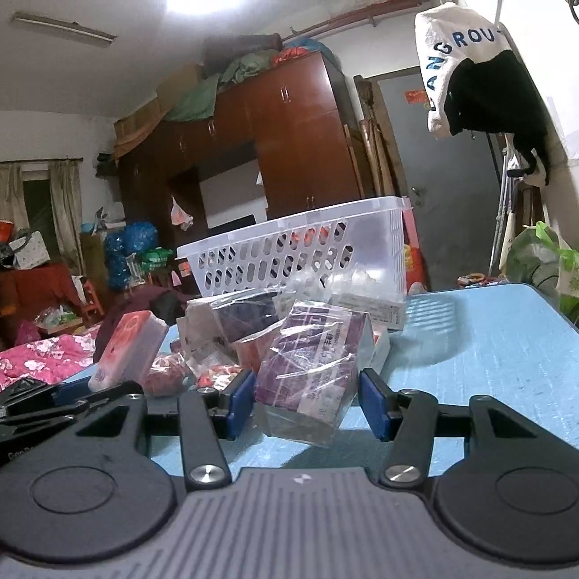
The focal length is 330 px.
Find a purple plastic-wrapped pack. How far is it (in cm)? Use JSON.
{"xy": [307, 378], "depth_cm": 12.8}
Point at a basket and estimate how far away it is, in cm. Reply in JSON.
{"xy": [317, 244], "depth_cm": 32.8}
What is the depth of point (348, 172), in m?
2.356
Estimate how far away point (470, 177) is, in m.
2.303
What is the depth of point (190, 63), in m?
2.649
